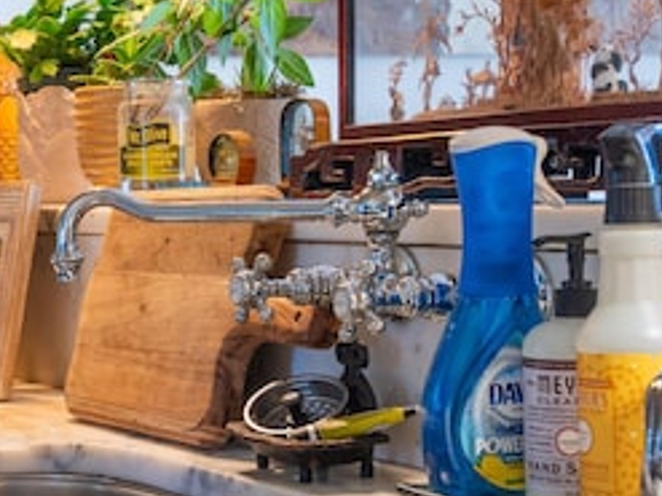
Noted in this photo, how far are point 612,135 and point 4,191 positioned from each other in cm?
110

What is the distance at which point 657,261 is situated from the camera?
42.1 inches

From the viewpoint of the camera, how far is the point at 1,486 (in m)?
1.65

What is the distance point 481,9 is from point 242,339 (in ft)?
1.27

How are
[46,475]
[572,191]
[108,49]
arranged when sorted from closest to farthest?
[572,191]
[46,475]
[108,49]

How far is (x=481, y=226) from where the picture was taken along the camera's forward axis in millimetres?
1234

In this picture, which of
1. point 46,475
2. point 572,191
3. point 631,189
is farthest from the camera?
point 46,475

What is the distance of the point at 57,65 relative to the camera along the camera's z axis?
7.25ft

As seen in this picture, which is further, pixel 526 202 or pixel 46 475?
pixel 46 475

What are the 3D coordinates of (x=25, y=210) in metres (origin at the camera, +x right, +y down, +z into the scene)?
(-0.35, -0.04, 2.01)

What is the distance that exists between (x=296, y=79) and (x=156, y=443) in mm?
466

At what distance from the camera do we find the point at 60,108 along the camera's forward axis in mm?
2141

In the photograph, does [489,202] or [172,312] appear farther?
[172,312]

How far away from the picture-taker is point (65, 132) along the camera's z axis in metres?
2.14

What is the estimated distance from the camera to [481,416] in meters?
1.21

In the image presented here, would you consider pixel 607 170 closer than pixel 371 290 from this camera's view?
Yes

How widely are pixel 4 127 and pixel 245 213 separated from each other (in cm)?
84

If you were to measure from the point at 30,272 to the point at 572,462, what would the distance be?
108 centimetres

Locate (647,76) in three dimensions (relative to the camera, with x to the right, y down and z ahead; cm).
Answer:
(21, -11, 122)

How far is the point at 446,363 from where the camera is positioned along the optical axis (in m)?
1.23

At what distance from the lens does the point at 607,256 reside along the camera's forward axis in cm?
108

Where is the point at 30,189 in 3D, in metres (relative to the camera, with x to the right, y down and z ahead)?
(-0.34, -0.07, 2.00)

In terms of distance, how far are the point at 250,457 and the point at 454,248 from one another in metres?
0.28
